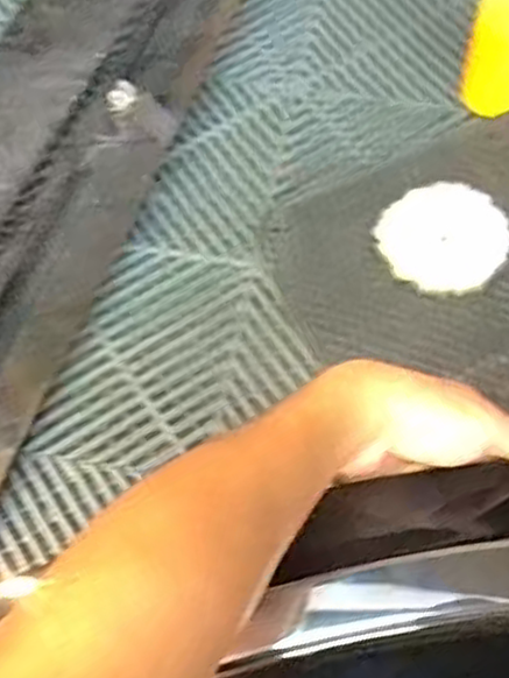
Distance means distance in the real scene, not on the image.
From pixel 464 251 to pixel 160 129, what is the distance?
27.1cm

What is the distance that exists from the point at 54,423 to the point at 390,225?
308 millimetres

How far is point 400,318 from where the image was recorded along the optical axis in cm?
66.9

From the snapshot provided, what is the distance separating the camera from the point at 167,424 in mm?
657

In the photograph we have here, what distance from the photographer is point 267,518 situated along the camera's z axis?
34.3 cm

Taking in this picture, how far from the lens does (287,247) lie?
722 millimetres

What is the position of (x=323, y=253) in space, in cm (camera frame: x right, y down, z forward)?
(5.6, -6.8, 71.1)

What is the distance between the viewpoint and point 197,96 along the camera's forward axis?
805 millimetres

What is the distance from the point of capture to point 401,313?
2.196ft

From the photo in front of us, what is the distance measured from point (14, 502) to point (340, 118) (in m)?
0.438

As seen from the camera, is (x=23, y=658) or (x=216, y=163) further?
(x=216, y=163)

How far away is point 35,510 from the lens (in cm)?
62.6

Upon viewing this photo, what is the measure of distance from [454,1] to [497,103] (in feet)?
0.495

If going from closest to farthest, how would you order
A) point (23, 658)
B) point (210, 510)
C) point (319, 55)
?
point (23, 658)
point (210, 510)
point (319, 55)

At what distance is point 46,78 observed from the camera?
0.775 metres

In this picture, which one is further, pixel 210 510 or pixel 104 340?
pixel 104 340

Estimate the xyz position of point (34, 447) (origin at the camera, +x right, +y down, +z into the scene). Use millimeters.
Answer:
(-167, 84, 649)

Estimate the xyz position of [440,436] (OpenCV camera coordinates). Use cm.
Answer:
(9.5, 5.0, 43.3)

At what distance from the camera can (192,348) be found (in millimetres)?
691

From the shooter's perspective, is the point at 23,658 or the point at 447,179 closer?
the point at 23,658

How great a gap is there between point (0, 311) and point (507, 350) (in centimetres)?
39.5

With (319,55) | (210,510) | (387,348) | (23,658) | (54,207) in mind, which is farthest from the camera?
(319,55)

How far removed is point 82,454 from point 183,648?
1.251ft
